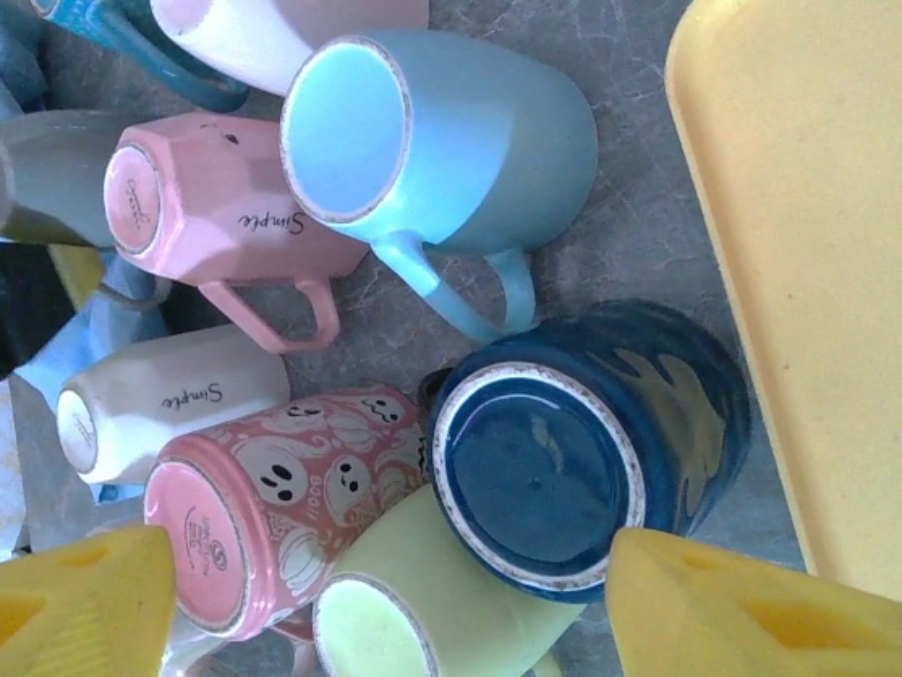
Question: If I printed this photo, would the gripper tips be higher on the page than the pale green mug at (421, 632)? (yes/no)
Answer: yes

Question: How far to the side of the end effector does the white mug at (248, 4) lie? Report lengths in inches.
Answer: 2.1 in to the left

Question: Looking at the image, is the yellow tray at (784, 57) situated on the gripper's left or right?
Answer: right

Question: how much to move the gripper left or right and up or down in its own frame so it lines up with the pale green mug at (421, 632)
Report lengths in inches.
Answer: 0.4 in to the right / 4.2 in down

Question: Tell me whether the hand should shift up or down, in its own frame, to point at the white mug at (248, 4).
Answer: up

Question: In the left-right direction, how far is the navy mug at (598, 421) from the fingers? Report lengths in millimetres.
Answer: 57 mm to the right

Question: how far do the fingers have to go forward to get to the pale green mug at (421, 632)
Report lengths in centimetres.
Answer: 7.0 cm

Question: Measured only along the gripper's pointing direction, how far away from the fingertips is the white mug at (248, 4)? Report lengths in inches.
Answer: 7.6 in

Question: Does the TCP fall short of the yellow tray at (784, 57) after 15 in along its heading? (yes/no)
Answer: no

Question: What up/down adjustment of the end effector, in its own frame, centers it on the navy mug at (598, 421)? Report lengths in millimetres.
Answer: 29 mm down

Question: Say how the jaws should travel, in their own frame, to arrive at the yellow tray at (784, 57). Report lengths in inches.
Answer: 5.0 in to the right / 2.3 in up / 6.0 in forward

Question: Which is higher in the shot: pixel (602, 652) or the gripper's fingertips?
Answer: the gripper's fingertips

